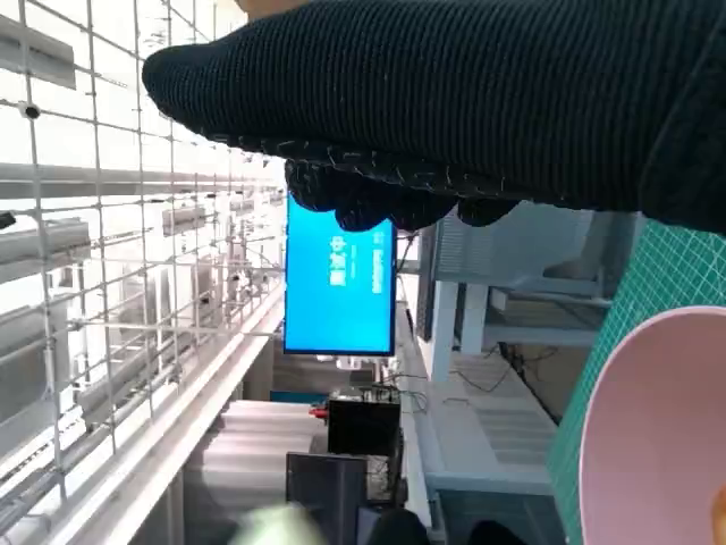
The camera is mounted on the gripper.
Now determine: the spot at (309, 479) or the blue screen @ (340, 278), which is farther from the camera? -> The spot at (309, 479)
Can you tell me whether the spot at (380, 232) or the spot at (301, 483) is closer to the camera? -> The spot at (380, 232)
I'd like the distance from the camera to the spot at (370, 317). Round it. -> 4 ft
